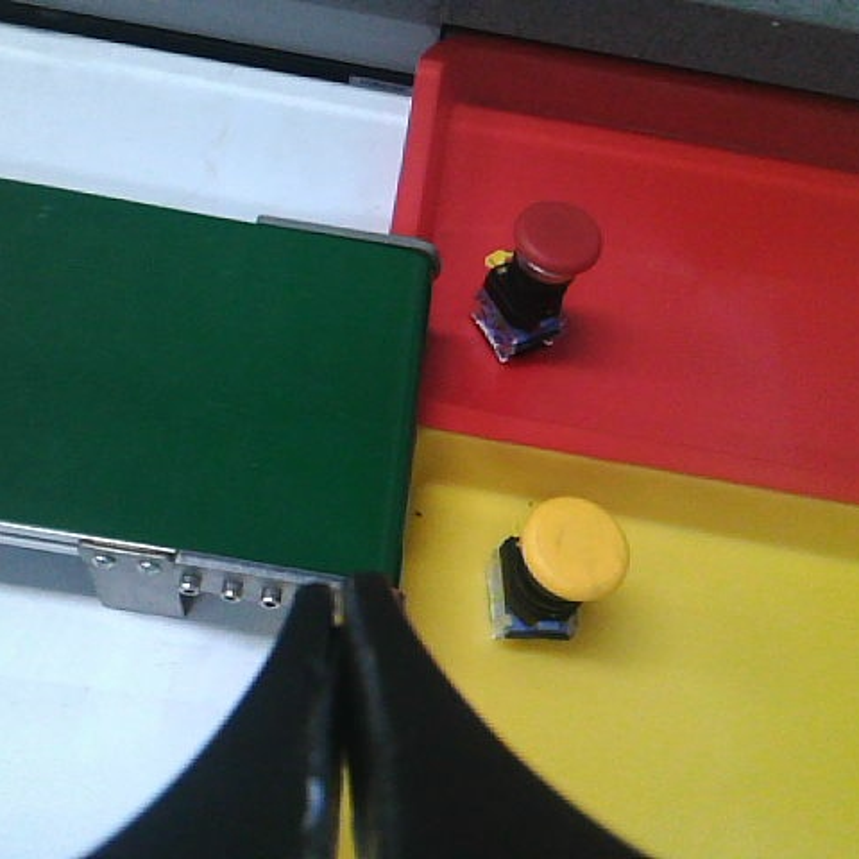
the red tray @ (770,340) from gripper fingertips: 15.9 inches
fingertip approach distance the belt @ (92,340): 9.0 inches
the yellow tray @ (770,716) side-to-side offset from the gripper axis: Right by 6.7 inches
Up/down to aim the fingers at the yellow tray @ (770,716) (camera frame): Down
fingertip-to-belt @ (92,340) lateral offset: Left by 3.9 inches
